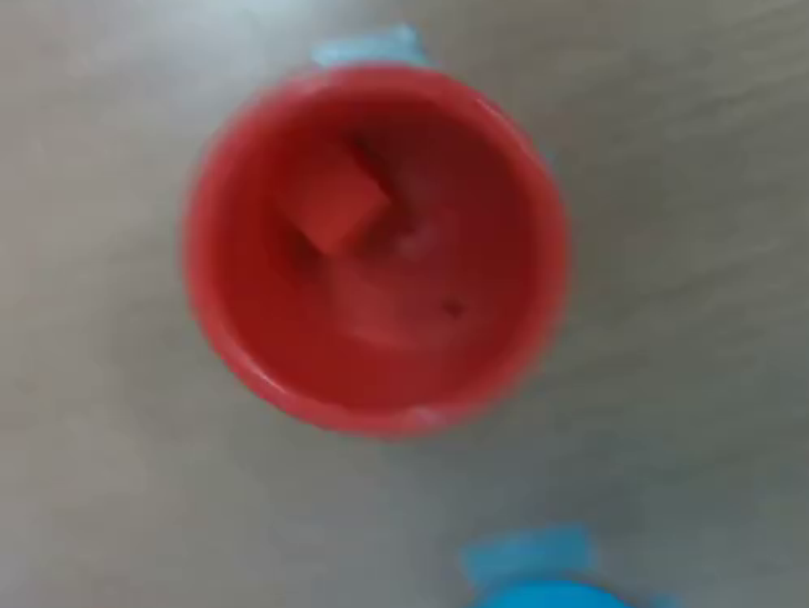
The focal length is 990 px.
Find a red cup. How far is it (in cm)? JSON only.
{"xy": [377, 225], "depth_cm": 31.1}
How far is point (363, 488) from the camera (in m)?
0.34
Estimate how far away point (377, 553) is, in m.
0.35
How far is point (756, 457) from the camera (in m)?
0.34
